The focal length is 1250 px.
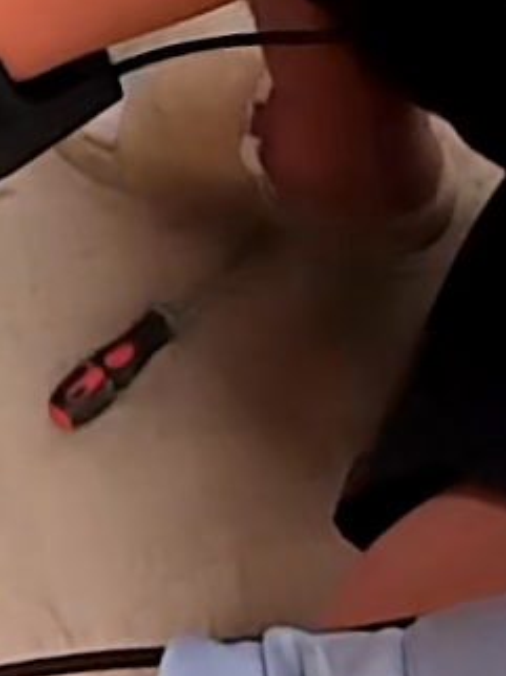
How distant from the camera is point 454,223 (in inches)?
34.93

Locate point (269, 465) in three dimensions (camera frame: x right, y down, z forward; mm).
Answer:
(10, 82, 808)

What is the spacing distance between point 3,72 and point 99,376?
0.40 metres

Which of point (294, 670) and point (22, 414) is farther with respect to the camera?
point (22, 414)

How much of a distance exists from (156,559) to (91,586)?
1.72 inches

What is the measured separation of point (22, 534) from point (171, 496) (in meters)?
0.10

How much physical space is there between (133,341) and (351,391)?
15.0 cm

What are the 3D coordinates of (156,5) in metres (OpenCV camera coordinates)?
(-0.032, -0.109, 0.408)

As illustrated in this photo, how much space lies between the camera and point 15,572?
0.76m

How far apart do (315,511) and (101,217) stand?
25.7 centimetres

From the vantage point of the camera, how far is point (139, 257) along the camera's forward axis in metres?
0.87

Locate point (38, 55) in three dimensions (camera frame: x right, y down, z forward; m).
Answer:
(-0.071, -0.094, 0.410)

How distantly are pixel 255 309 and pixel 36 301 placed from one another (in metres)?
0.15

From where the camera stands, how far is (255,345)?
0.85 metres

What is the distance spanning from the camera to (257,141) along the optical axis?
0.81 meters

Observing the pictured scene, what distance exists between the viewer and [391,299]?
872mm

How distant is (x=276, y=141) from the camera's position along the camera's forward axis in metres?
0.81

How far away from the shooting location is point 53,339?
84.4 cm

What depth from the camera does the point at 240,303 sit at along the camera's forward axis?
2.822 feet
